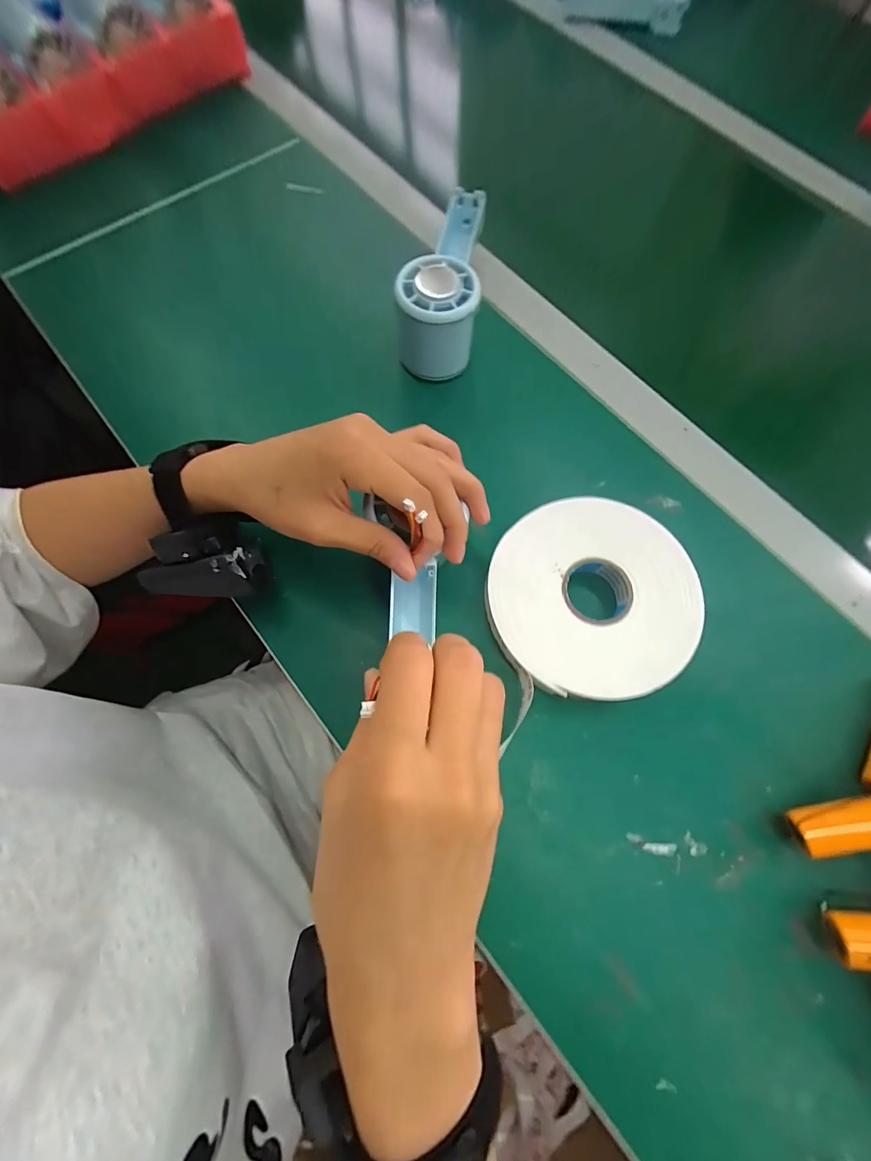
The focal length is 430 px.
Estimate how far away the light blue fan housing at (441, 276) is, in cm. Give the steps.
Opposite edges: (455, 190), (445, 382)
True size ≈ 14.7 cm
Size in the image = √((455 − 445)² + (382 − 190)²) = 192 px
Distance = focal length × true size ÷ size in the image = 430 × 14.7 ÷ 192 = 32.9 cm
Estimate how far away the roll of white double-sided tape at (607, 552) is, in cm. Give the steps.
Opposite edges: (485, 599), (704, 599)
True size ≈ 13.8 cm
Size in the image = 704 − 485 = 219 px
Distance = focal length × true size ÷ size in the image = 430 × 13.8 ÷ 219 = 27.1 cm
